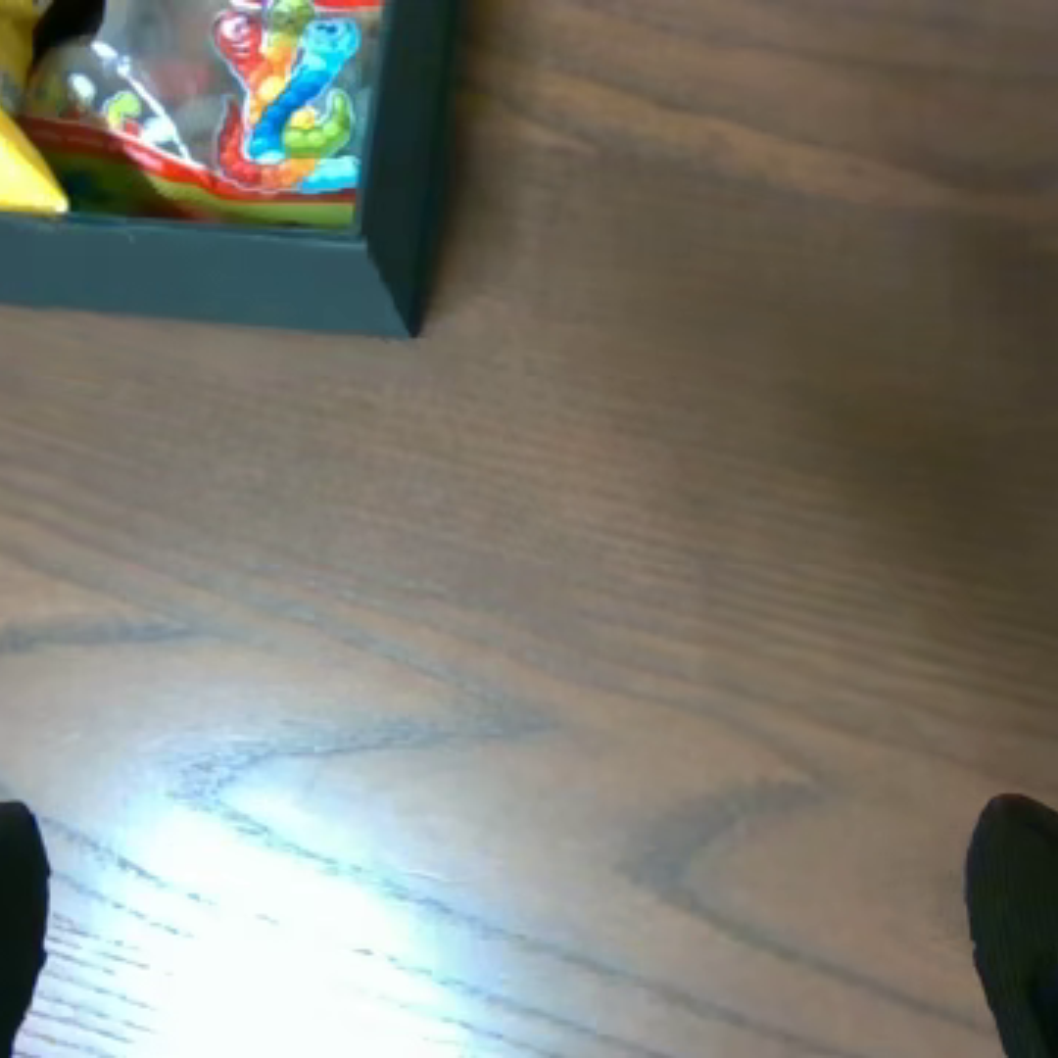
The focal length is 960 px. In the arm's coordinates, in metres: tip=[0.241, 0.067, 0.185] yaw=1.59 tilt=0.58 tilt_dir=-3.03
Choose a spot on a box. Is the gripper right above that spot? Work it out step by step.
Box: pixel (271, 277)
Spot straight below the gripper: (534, 739)
Error right in the picture: about -0.069 m
Error up in the picture: about 0.123 m
Picture right, in the arm's axes = (cos(yaw), sin(yaw)) = (cos(1.59), sin(1.59)) = (-0.019, 1.000)
Picture up, in the arm's axes = (-sin(yaw), cos(yaw)) = (-1.000, -0.019)
Move = error right * picture right + error up * picture up = -0.069 * (-0.019, 1.000) + 0.123 * (-1.000, -0.019) = (-0.122, -0.071) m
Goal = tip + move = (0.241, 0.067) + (-0.122, -0.071) = (0.119, -0.004) m
Distance to move = sqrt((-0.122)^2 + (-0.071)^2) = 0.141 m
Lined up (within 0.02 m)? 0.141 >= 0.02, so no
